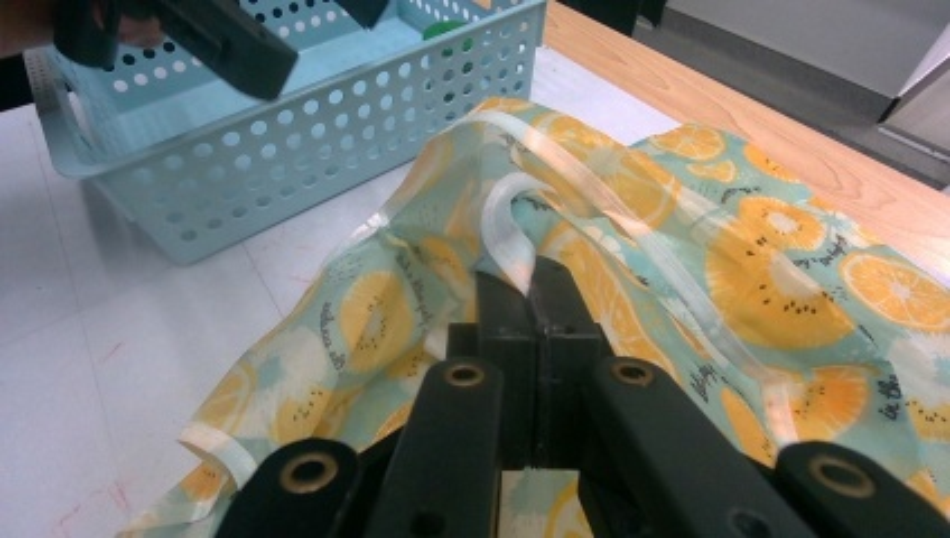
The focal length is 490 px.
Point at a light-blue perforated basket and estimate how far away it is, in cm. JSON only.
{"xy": [211, 162], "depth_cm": 25.0}
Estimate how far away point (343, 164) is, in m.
0.304
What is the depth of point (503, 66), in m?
0.328
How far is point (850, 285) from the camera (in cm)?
23.5
